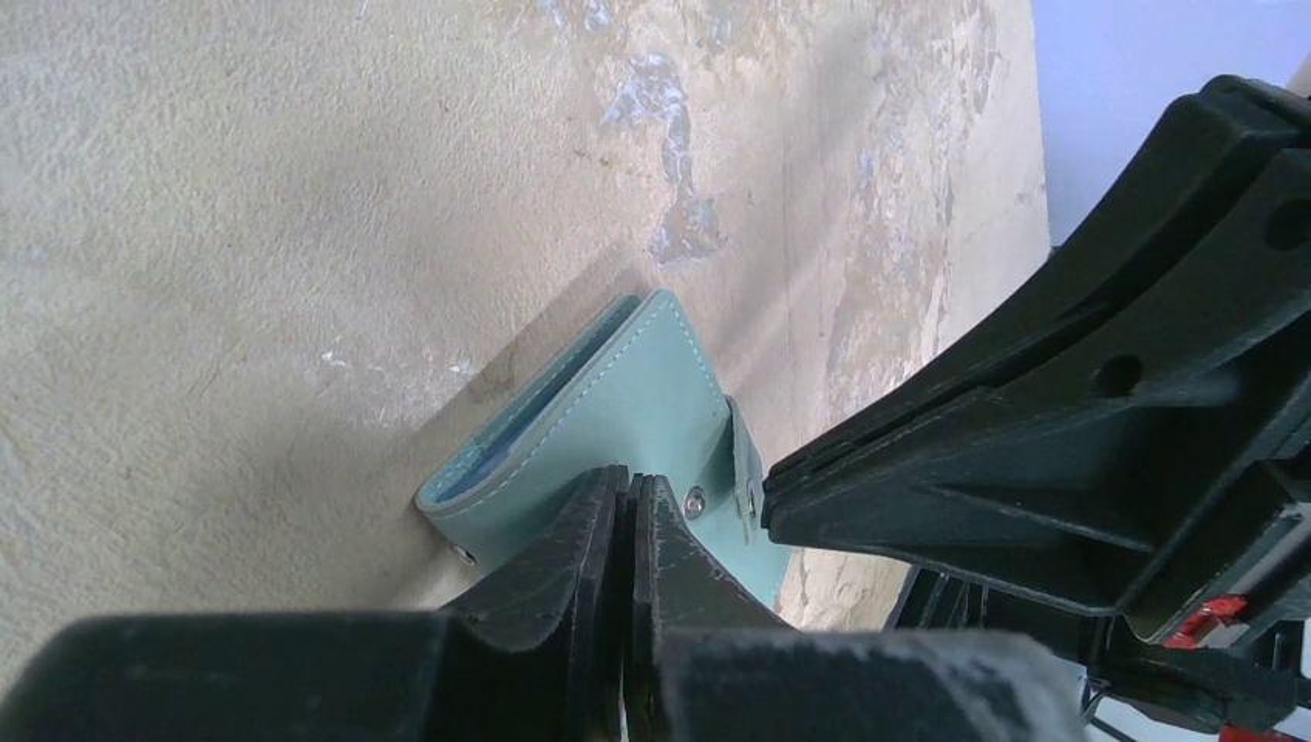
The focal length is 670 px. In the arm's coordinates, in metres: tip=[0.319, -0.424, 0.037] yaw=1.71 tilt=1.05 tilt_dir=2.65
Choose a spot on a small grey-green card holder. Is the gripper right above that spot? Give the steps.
Small grey-green card holder: at (625, 405)
Where the gripper would land: (558, 466)
Gap right in the picture: about 0.004 m
Gap up in the picture: about 0.017 m
Picture right, in the arm's axes = (cos(yaw), sin(yaw)) = (cos(1.71), sin(1.71)) = (-0.139, 0.990)
Picture up, in the arm's axes = (-sin(yaw), cos(yaw)) = (-0.990, -0.139)
Move = gap right * picture right + gap up * picture up = 0.004 * (-0.139, 0.990) + 0.017 * (-0.990, -0.139) = (-0.017, 0.002) m
Goal = tip + move = (0.319, -0.424) + (-0.017, 0.002) = (0.302, -0.422) m
Length of the move = sqrt((-0.017)^2 + 0.002^2) = 0.017 m
Lined up (within 0.02 m)? 0.017 < 0.02, so yes
